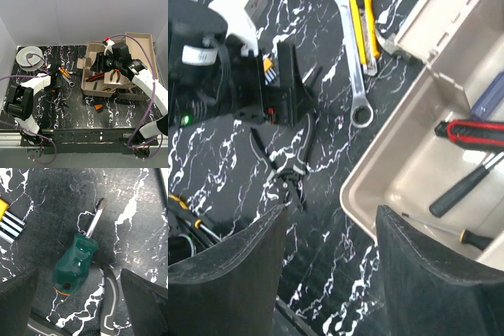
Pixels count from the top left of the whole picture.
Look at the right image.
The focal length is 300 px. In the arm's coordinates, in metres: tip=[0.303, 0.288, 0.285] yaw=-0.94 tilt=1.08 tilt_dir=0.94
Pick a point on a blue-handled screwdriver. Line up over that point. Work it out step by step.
Blue-handled screwdriver: pixel (502, 80)
Spot straight below the gripper: (427, 207)
Offset right in the picture: about 0.092 m
Offset up in the picture: about 0.138 m
Picture right, in the arm's axes = (cos(yaw), sin(yaw)) = (cos(-0.94), sin(-0.94)) = (0.590, -0.808)
Picture up, in the arm's axes = (-sin(yaw), cos(yaw)) = (0.808, 0.590)
Move = offset right * picture right + offset up * picture up = 0.092 * (0.590, -0.808) + 0.138 * (0.808, 0.590) = (0.166, 0.007) m
New position = tip + move = (0.303, 0.288) + (0.166, 0.007) = (0.469, 0.295) m
Length of the move = sqrt(0.166^2 + 0.007^2) = 0.166 m
Lined up before the move (within 0.02 m)? 0.166 >= 0.02, so no
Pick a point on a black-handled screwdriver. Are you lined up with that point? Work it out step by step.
Black-handled screwdriver: pixel (460, 191)
Spot straight below the gripper: (427, 207)
Offset right in the picture: about 0.042 m
Offset up in the picture: about 0.019 m
Picture right, in the arm's axes = (cos(yaw), sin(yaw)) = (cos(-0.94), sin(-0.94)) = (0.590, -0.808)
Picture up, in the arm's axes = (-sin(yaw), cos(yaw)) = (0.808, 0.590)
Move = offset right * picture right + offset up * picture up = 0.042 * (0.590, -0.808) + 0.019 * (0.808, 0.590) = (0.040, -0.023) m
New position = tip + move = (0.303, 0.288) + (0.040, -0.023) = (0.343, 0.265) m
Length of the move = sqrt(0.040^2 + (-0.023)^2) = 0.046 m
Lined up (within 0.02 m)? 0.046 >= 0.02, so no
